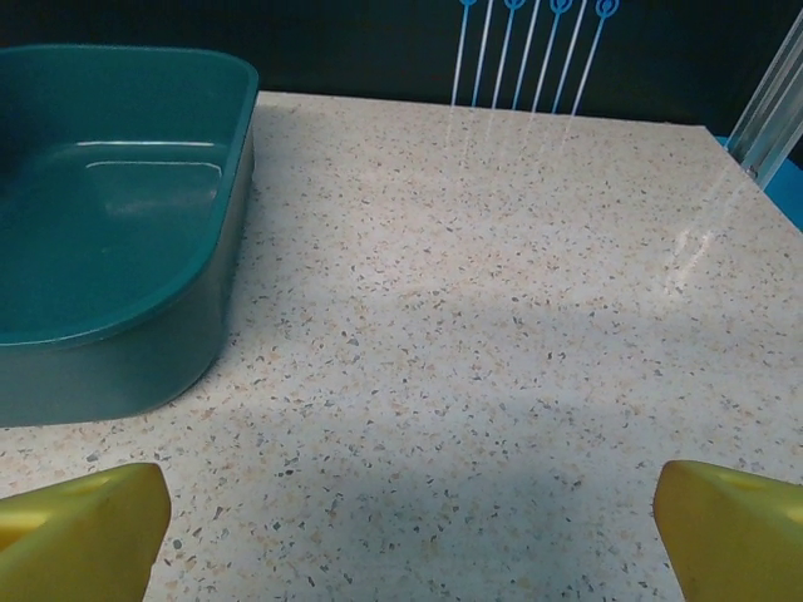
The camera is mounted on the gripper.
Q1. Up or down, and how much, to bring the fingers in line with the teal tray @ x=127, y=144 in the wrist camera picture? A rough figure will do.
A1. 1 inch up

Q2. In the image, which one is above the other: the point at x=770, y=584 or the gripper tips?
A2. the gripper tips

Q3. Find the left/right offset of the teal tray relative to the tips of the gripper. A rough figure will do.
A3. 7 inches to the left

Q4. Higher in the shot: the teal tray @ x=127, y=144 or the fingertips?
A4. the teal tray @ x=127, y=144

